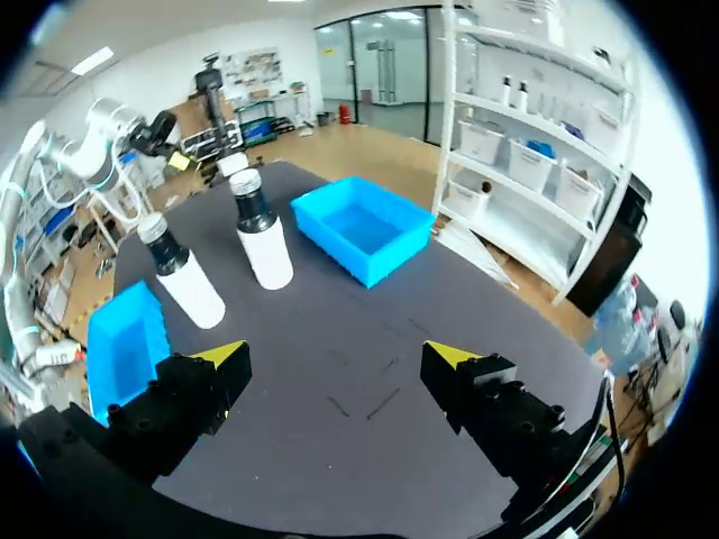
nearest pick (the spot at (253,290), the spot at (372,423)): spot at (372,423)
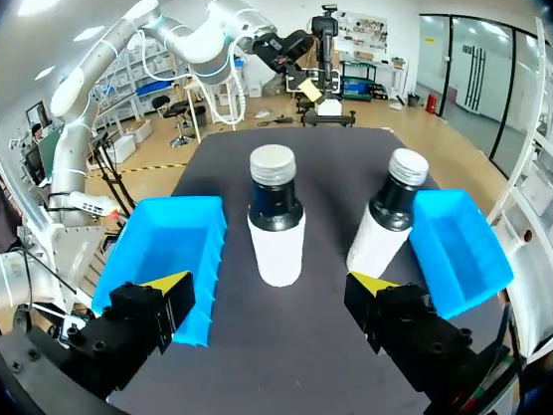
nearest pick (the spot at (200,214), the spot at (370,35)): spot at (200,214)
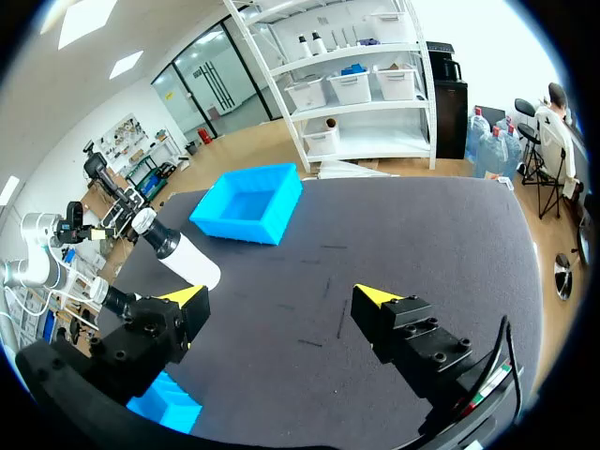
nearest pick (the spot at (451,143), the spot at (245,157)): spot at (451,143)
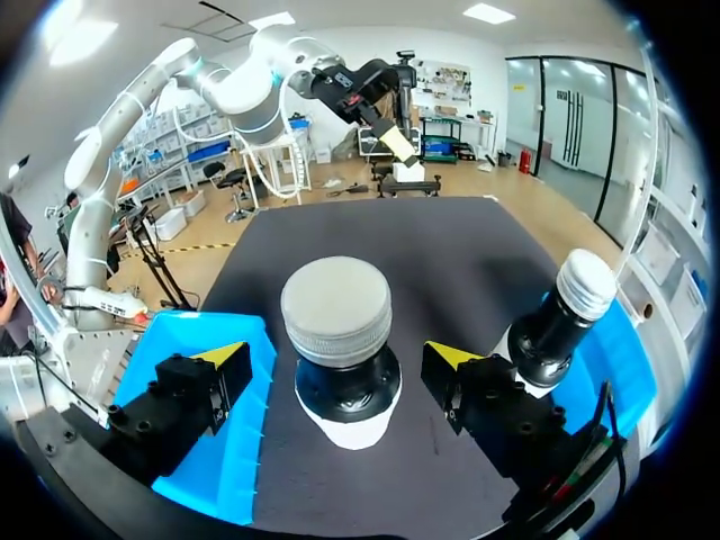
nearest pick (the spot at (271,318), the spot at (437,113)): spot at (271,318)
